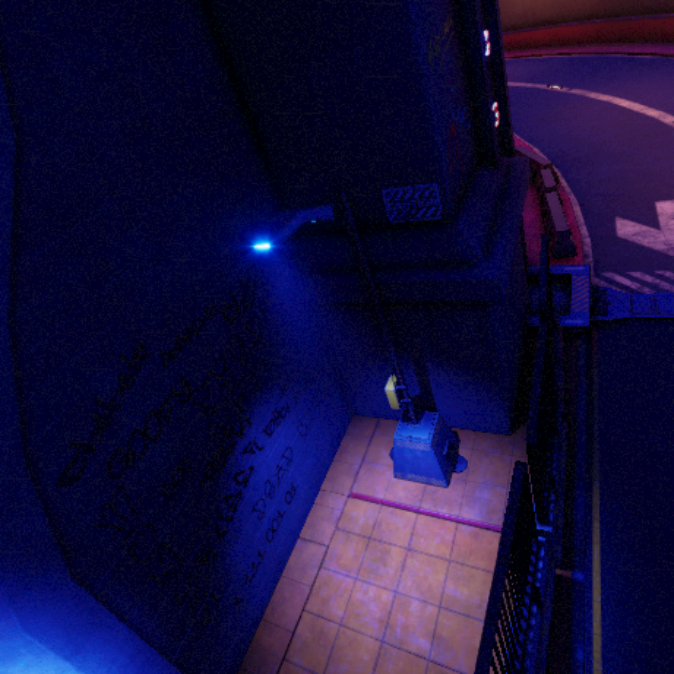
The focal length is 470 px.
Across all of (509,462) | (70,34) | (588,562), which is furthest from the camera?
(509,462)

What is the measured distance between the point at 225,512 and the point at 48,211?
4946 mm

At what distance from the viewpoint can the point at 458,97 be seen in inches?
293

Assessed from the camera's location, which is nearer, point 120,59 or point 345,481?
point 120,59

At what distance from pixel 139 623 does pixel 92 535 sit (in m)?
1.47

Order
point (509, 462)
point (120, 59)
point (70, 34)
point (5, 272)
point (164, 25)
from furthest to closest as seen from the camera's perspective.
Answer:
point (509, 462)
point (164, 25)
point (120, 59)
point (70, 34)
point (5, 272)

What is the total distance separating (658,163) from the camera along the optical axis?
15870 millimetres

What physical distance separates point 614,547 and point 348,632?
4273 mm

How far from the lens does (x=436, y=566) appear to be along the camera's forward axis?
8.07m

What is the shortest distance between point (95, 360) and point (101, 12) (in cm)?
404

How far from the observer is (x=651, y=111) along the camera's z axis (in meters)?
19.1

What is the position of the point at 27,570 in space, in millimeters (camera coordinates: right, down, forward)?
(-2882, 2136, 4462)

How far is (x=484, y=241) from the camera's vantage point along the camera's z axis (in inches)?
291

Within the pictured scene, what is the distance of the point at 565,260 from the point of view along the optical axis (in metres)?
13.1

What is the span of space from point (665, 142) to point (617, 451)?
1389cm

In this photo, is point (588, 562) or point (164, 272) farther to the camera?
point (588, 562)

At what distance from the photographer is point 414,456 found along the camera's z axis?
8.98 meters

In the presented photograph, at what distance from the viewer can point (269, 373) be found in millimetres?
8158

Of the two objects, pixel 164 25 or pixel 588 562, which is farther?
pixel 588 562

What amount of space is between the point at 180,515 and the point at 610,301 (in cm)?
1048

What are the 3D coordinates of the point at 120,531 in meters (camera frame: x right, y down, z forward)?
(-2.58, 2.27, 5.71)

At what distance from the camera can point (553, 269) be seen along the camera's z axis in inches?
492

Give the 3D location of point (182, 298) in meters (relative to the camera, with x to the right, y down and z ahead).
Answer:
(-2.14, -0.55, 6.32)
